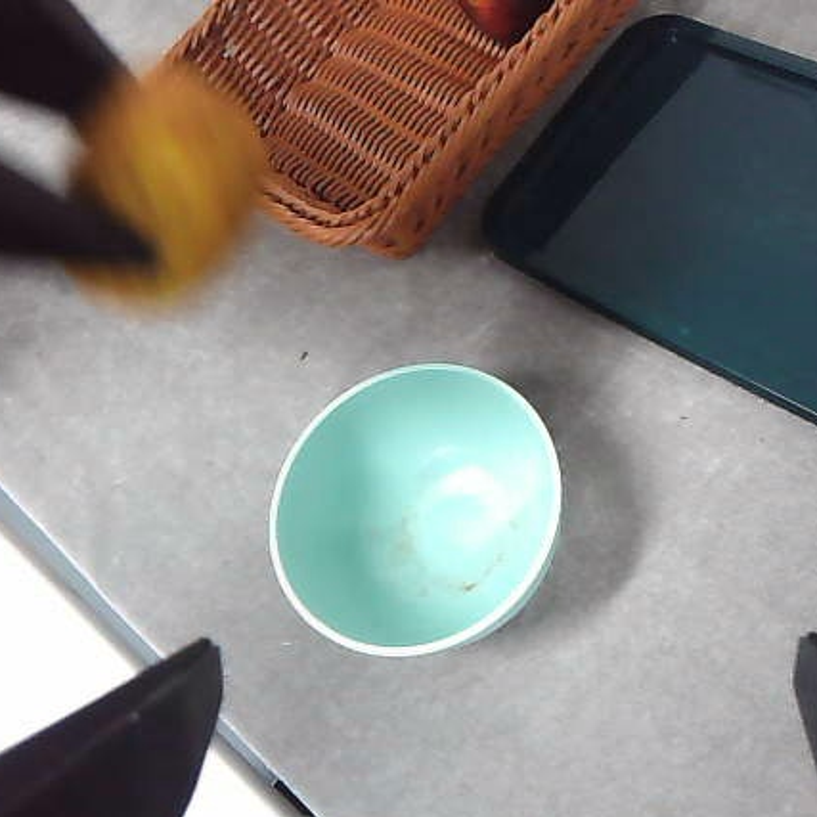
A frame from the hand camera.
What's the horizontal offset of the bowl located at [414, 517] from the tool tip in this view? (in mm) left 44 millimetres
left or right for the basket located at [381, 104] left
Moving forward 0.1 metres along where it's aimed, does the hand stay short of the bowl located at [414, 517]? yes
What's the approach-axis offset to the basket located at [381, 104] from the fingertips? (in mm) 421 millimetres
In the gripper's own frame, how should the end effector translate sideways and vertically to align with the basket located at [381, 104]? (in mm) left 71 millimetres; up 81 millimetres
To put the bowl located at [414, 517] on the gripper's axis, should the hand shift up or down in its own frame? down
